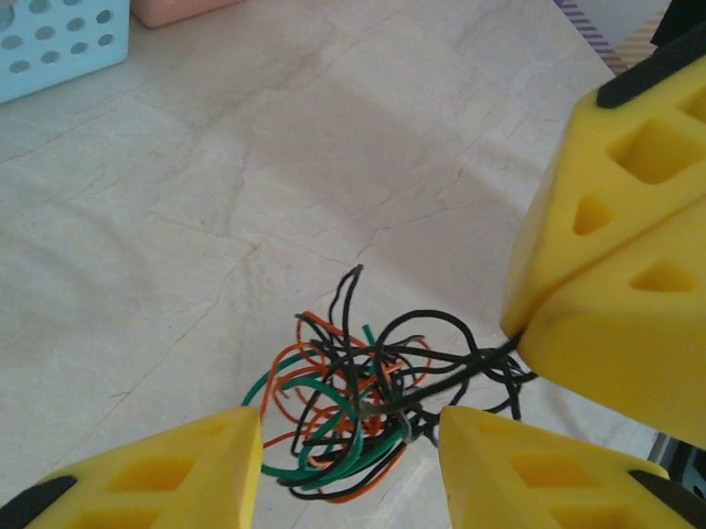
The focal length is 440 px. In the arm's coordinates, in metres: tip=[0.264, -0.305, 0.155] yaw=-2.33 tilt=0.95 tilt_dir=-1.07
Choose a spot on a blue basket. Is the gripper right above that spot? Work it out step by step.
Blue basket: pixel (55, 41)
Going straight down, the gripper lands at: (235, 448)
Error right in the image ≈ -0.110 m
Error up in the image ≈ 0.175 m
Image right, in the arm's axes = (cos(yaw), sin(yaw)) = (cos(-2.33), sin(-2.33)) = (-0.688, -0.725)
Image up, in the arm's axes = (-sin(yaw), cos(yaw)) = (0.725, -0.688)
Move = error right · image right + error up · image up = -0.110 · (-0.688, -0.725) + 0.175 · (0.725, -0.688) = (0.203, -0.041) m
Goal = tip + move = (0.264, -0.305) + (0.203, -0.041) = (0.467, -0.346) m
Distance to move = √(0.203² + (-0.041)²) = 0.207 m
Lined up (within 0.02 m)? 0.207 ≥ 0.02, so no
